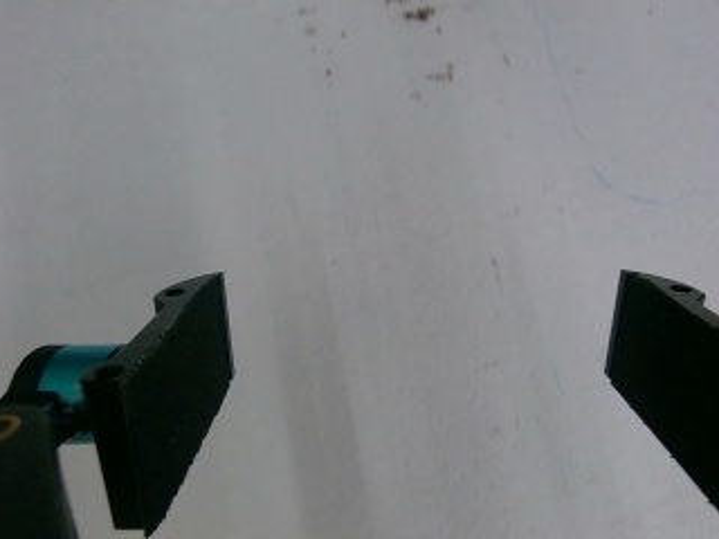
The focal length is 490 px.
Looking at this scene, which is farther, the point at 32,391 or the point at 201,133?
the point at 201,133

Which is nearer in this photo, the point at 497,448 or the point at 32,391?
the point at 32,391

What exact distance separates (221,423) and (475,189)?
145 mm

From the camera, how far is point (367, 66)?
22.4 centimetres

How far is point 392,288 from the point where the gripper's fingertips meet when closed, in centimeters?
9.4

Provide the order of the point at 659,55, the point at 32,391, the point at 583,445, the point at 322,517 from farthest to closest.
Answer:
1. the point at 659,55
2. the point at 583,445
3. the point at 322,517
4. the point at 32,391

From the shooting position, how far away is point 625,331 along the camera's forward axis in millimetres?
96

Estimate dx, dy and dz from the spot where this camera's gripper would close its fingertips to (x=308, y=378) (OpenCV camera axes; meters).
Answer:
(-0.031, 0.037, 0.082)

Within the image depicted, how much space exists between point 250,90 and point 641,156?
0.620ft

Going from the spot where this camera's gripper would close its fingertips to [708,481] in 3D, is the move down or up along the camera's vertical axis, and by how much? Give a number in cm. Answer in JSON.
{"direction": "down", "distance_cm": 2.6}

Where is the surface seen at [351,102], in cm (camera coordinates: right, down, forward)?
(-0.3, -7.5, 22.0)

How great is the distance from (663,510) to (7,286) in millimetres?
280

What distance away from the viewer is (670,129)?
0.24 meters

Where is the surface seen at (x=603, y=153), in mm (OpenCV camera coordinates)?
(118, -56, 233)

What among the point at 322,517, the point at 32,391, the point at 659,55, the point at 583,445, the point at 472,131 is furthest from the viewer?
the point at 659,55

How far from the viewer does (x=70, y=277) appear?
188mm

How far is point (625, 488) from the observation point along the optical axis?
0.20m

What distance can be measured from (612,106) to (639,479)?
0.17m

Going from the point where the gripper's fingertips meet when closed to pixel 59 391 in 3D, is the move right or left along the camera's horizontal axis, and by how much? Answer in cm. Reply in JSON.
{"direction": "left", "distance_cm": 5.5}

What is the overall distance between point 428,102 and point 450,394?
5.17 inches

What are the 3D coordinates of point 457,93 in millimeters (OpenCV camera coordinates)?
(46, -83, 228)

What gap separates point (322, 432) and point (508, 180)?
0.451 ft

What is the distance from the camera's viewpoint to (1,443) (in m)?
0.06

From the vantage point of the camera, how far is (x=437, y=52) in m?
0.23

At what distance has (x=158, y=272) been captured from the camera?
0.632ft

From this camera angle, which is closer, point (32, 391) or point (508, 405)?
point (32, 391)

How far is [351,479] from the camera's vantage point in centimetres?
18.9
